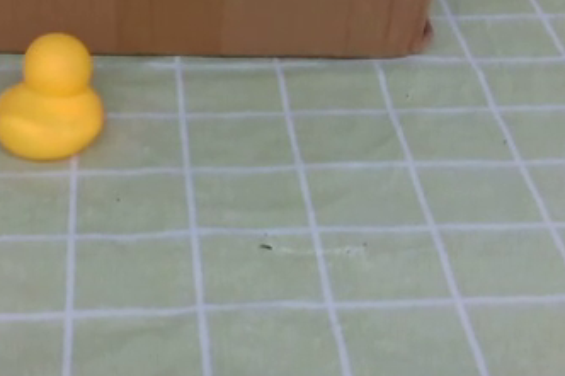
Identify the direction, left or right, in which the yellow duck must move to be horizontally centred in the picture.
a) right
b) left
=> a
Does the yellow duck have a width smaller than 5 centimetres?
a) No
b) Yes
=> b
